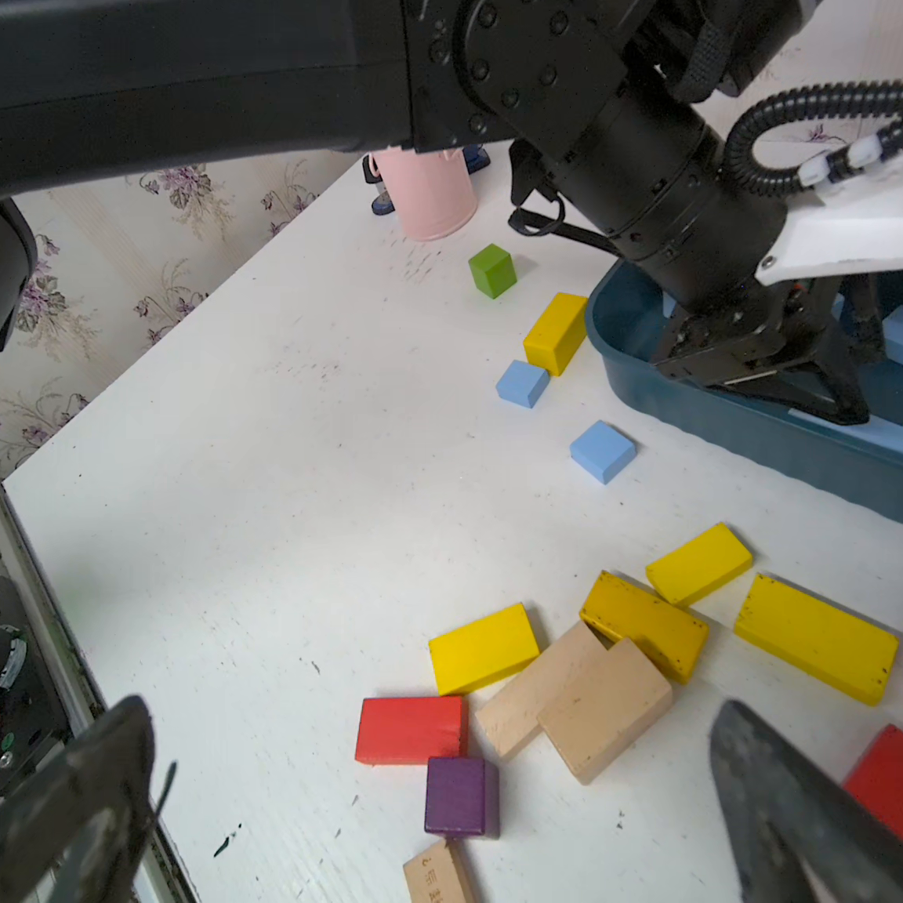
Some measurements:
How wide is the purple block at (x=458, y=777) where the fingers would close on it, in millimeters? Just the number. 34
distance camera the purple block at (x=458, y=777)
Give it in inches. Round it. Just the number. 10
